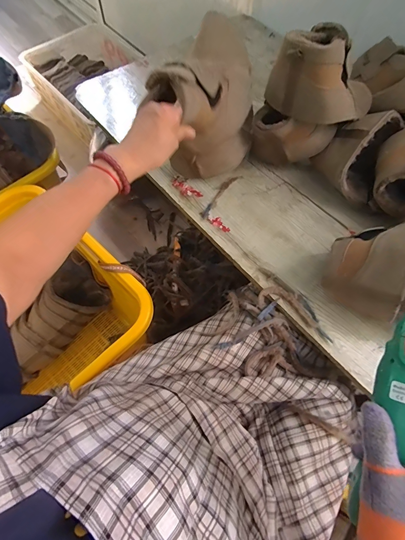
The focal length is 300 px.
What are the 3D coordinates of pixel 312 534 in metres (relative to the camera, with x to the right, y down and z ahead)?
(0.142, 0.342, 0.383)

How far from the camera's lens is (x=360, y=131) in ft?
1.791

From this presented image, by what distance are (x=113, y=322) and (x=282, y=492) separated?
2.371 feet

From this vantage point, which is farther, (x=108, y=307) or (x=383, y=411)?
(x=108, y=307)

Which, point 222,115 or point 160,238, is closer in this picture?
point 222,115

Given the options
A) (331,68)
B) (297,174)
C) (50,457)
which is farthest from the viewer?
(297,174)

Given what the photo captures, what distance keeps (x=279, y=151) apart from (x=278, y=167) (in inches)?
2.15

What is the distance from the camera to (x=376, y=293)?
423 mm

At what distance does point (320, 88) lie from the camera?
17.89 inches

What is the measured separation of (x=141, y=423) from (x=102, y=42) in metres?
1.837

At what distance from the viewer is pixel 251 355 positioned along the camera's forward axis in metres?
0.496

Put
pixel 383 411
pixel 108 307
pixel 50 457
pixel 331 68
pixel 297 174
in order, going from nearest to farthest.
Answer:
1. pixel 50 457
2. pixel 383 411
3. pixel 331 68
4. pixel 297 174
5. pixel 108 307

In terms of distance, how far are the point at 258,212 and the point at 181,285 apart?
0.367 meters

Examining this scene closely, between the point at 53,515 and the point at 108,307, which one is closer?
the point at 53,515

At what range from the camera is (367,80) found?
651 millimetres

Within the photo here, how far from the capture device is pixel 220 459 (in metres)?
0.364

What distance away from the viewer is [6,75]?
2.333ft

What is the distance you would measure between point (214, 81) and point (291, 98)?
0.145m

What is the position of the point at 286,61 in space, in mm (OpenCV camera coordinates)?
(129, -322, 457)

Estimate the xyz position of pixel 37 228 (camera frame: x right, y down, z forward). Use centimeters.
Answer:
(-18.4, -4.7, 33.0)

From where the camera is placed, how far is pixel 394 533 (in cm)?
22.7

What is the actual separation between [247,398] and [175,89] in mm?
457

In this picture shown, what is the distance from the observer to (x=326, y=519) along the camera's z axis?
1.315ft
